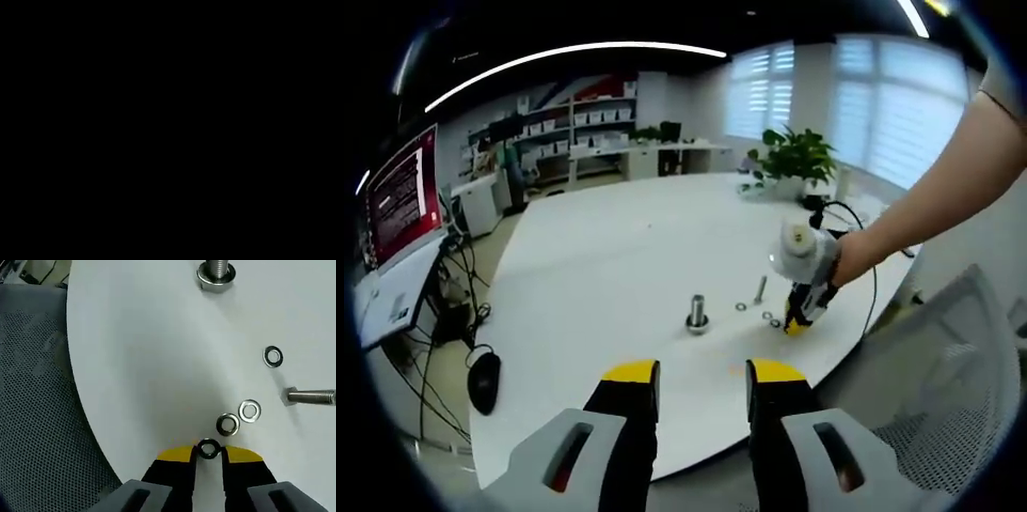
How far is the loose bolt @ 312,396 to pixel 101,323? Roughly is fine.
About 0.20 m
Camera-to-round white table @ 140,349 range? Roughly is fine.
About 0.14 m
depth from camera for pixel 101,323
Roughly is fine.
About 0.15 m
Let me check the distance from the dark washer @ 209,449 to the round white table @ 140,349. Roughly is fine.
About 0.10 m
depth check: the loose bolt @ 312,396 beyond pixel 138,439? (yes/no)
No
